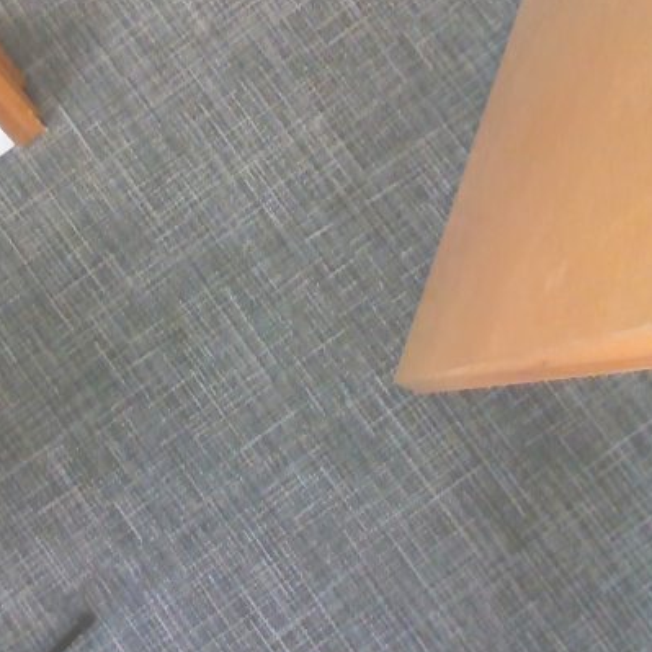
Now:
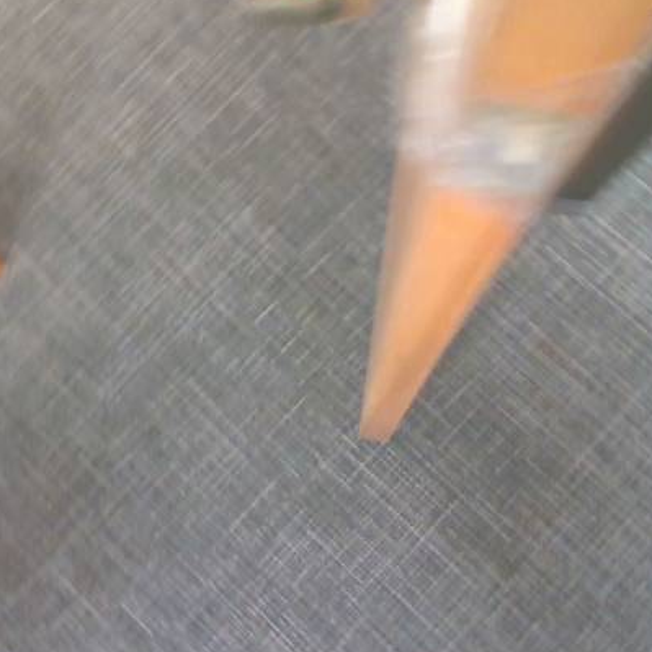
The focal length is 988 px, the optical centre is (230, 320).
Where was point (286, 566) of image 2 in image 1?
[291, 498]
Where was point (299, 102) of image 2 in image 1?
[400, 7]
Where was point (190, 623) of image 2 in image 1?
[182, 535]
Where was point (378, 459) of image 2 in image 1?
[407, 409]
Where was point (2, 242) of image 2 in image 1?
[48, 99]
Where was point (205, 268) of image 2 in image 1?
[262, 172]
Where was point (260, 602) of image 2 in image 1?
[258, 528]
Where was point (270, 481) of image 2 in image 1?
[291, 409]
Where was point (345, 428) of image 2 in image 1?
[380, 370]
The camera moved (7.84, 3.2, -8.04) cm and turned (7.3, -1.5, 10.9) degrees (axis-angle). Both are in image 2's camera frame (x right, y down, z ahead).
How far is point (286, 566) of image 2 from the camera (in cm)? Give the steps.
In image 1: (291, 498)
Lens distortion: small
Corrected for the turn = (291, 498) rotated by (-7.3, 1.5, -10.9) degrees = (365, 614)
Parallax in x = 365 - 286 = 79 px
Pixels from centre = 365 - 230 = 135 px
Depth = (focal length * move right - pixels from centre * move ahead) / parallax = (988 * 7.84 - 135 * (-8.04)) / 79 = (7745.92 - (-1085.4)) / 79 = 8831.32 / 79 = 111.8 cm
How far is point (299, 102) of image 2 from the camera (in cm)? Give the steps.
In image 1: (400, 7)
Lens distortion: small
Corrected for the turn = (400, 7) rotated by (-7.3, 1.5, -10.9) degrees = (372, 111)
Parallax in x = 372 - 299 = 73 px
Pixels from centre = 372 - 230 = 142 px
Depth = (focal length * move right - pixels from centre * move ahead) / parallax = (988 * 7.84 - 142 * (-8.04)) / 73 = (7745.92 - (-1141.68)) / 73 = 8887.6 / 73 = 121.7 cm
